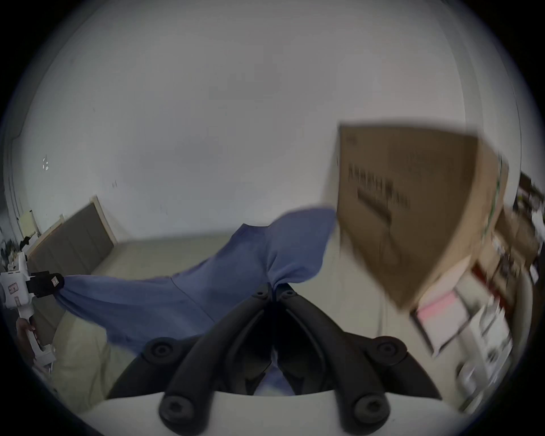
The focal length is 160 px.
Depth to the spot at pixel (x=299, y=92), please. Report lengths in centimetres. 53.1 centimetres
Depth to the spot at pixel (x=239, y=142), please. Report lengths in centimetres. 62.6 centimetres
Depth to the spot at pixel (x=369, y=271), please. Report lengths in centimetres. 45.2 centimetres
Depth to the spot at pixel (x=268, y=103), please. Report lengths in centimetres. 55.3 centimetres
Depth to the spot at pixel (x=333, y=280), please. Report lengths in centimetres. 44.7 centimetres
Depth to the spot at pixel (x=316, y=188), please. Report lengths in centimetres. 75.5 centimetres
